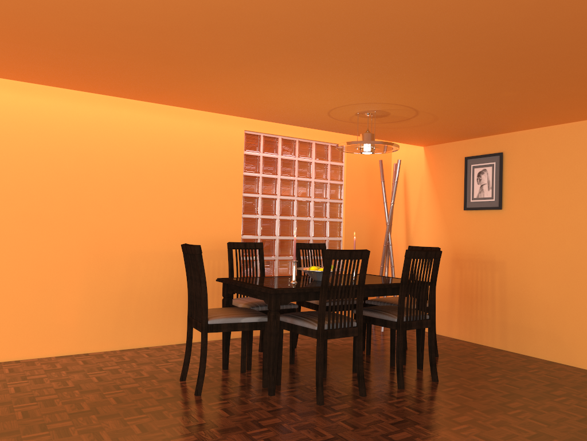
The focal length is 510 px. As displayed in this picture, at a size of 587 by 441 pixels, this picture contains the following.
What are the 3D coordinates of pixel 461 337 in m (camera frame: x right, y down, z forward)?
(1.44, 1.00, 4.34)

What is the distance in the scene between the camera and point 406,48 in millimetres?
2263

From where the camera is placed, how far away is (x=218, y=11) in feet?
6.33

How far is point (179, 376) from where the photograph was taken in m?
3.04

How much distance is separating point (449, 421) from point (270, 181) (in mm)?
2515

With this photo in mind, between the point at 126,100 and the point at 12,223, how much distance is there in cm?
115

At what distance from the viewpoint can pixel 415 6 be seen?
72.4 inches

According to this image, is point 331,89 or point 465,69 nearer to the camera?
point 465,69

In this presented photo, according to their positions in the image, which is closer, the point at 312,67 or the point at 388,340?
the point at 312,67

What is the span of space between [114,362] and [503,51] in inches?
114

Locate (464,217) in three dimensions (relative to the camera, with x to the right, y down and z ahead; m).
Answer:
(1.46, -0.02, 4.37)

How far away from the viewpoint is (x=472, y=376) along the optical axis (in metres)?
3.22

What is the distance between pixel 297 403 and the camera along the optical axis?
2.63 metres

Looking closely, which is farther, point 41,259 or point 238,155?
point 238,155

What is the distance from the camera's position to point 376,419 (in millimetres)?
2436

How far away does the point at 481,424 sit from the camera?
2405mm

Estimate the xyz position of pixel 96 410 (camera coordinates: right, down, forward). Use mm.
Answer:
(-951, 915, 2455)

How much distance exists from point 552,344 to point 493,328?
19.5 inches

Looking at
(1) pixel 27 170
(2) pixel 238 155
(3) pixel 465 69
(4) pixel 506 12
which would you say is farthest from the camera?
(2) pixel 238 155

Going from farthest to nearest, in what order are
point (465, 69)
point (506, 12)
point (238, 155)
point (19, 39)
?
1. point (238, 155)
2. point (465, 69)
3. point (19, 39)
4. point (506, 12)

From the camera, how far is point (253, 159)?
14.1ft

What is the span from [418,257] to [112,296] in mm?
2157

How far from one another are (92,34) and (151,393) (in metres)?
1.81
